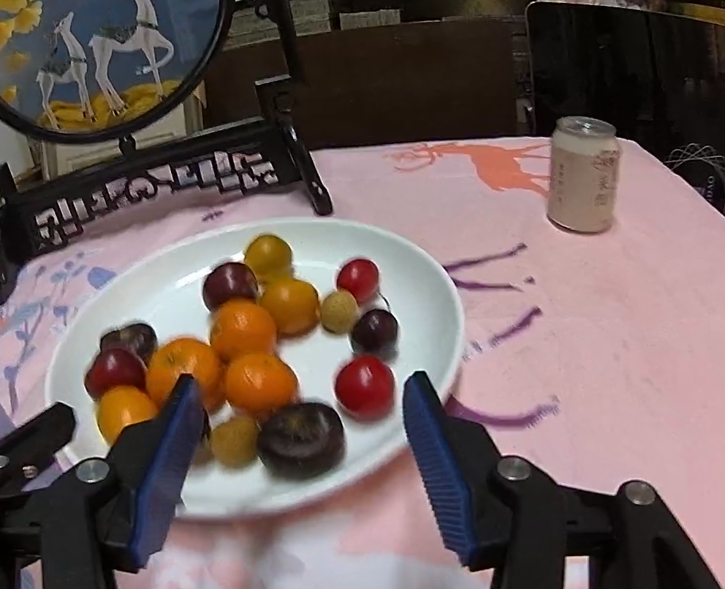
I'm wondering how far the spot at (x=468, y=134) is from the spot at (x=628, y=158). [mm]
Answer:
641 millimetres
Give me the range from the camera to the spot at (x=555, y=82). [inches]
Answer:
35.3 inches
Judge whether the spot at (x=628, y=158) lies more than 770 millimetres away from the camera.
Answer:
Nope
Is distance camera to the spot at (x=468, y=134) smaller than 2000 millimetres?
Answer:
Yep
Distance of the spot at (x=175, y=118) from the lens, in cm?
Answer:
109.1 centimetres
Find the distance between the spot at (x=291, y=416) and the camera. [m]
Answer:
0.201 metres
